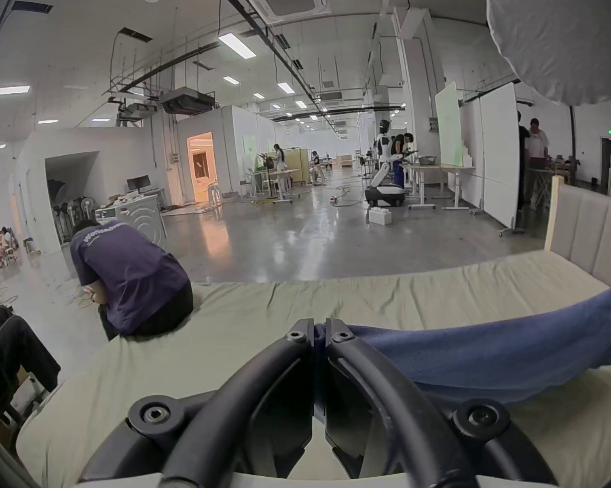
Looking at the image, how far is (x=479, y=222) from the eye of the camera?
2.562 metres

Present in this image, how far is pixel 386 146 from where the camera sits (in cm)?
348.5

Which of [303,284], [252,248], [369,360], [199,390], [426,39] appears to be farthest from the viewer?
[426,39]

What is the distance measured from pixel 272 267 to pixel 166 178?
18.972 feet

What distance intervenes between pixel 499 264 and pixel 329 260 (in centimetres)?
158.0

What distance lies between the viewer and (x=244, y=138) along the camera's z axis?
642.3 centimetres

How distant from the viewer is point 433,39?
11.838 ft

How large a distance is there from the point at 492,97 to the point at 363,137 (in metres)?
4.578

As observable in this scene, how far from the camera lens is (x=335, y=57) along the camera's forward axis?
213.68 inches

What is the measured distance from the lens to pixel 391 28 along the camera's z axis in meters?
3.851

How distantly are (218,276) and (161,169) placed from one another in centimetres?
574.6

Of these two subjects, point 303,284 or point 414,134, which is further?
point 414,134

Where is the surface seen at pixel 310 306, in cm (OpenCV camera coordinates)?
(1.6, 22.3, 79.7)

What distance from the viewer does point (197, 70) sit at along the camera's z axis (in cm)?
493.4

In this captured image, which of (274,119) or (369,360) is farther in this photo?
(274,119)

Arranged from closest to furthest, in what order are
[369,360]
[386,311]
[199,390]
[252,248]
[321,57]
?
[369,360] < [199,390] < [386,311] < [252,248] < [321,57]

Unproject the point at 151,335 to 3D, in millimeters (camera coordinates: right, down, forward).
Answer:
(-562, 344, 685)

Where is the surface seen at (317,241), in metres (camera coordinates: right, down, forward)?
(0.146, -0.028, 2.777)

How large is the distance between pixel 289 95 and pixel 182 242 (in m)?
5.876

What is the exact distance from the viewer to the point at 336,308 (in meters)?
0.762

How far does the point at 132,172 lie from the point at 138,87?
2473mm

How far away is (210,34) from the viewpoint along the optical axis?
10.769ft

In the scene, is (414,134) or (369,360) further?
(414,134)
